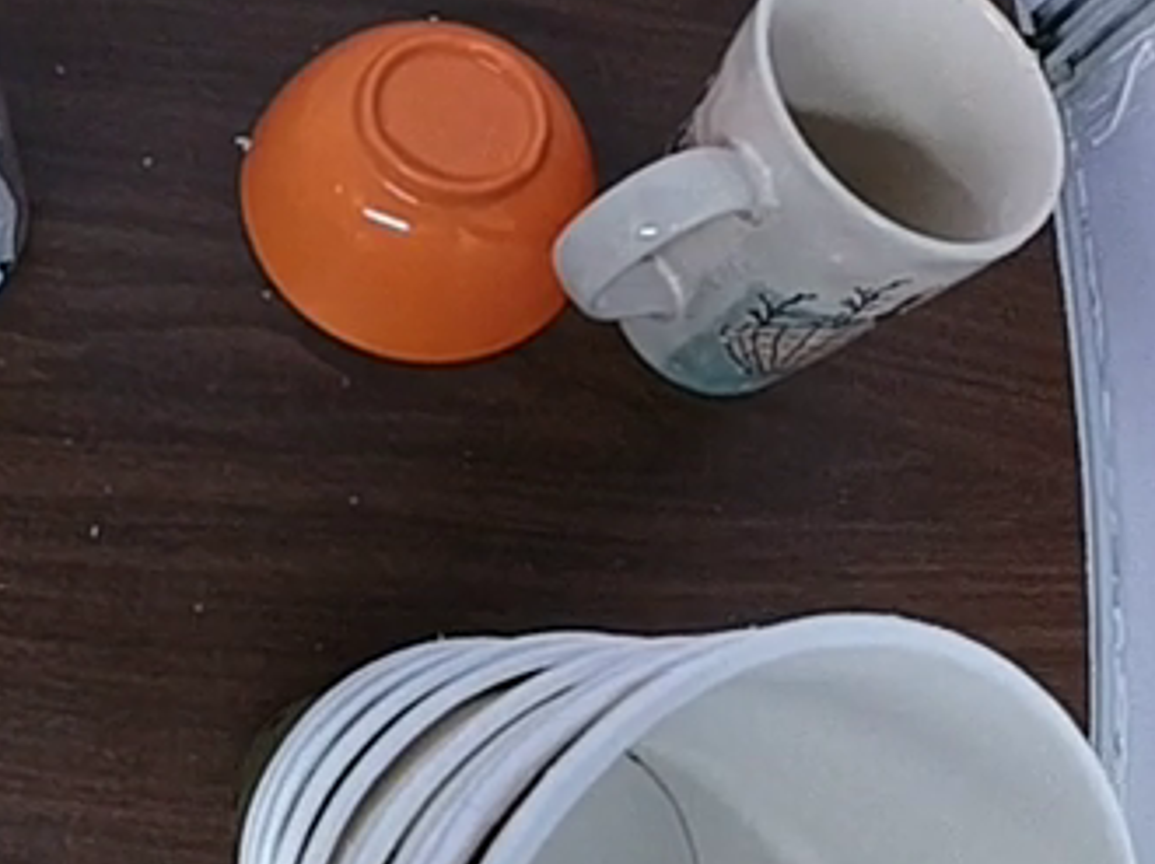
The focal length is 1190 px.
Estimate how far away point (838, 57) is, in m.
0.308
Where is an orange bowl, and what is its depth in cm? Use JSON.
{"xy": [414, 176], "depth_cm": 33.0}
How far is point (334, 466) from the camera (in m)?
0.359
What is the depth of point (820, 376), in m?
0.400
